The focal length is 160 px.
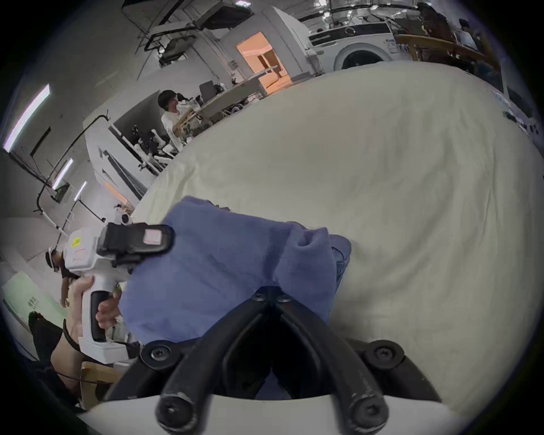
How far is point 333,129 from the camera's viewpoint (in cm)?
19.1

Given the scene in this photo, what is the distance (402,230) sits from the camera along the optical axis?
85mm

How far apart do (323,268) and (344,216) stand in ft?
0.140

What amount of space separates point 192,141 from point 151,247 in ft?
4.226

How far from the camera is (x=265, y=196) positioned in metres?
0.176

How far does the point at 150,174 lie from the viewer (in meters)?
3.060

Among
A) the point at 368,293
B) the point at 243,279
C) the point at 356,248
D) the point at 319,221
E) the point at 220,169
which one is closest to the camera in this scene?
the point at 368,293

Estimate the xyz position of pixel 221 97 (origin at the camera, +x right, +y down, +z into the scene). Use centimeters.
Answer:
(-36.6, -87.6, 92.9)

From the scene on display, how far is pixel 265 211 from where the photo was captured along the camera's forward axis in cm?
16.1

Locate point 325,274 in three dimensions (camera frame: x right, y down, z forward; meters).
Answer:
(0.041, 0.044, 0.114)

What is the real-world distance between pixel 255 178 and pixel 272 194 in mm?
51

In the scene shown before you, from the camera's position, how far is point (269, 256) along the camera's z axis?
0.481ft

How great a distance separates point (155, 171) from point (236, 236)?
398.0 cm

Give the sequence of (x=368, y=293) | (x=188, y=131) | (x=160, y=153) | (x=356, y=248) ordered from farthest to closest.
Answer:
(x=160, y=153), (x=188, y=131), (x=356, y=248), (x=368, y=293)

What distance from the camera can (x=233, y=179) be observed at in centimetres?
24.0

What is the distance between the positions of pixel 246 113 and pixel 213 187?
1.768ft

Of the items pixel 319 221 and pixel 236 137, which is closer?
pixel 319 221

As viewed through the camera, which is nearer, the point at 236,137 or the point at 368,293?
the point at 368,293

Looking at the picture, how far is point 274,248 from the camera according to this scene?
0.146 meters

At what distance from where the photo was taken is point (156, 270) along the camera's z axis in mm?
137

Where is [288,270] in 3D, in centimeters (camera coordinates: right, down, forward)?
(1.4, 4.3, 12.7)

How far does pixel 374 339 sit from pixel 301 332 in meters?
0.047
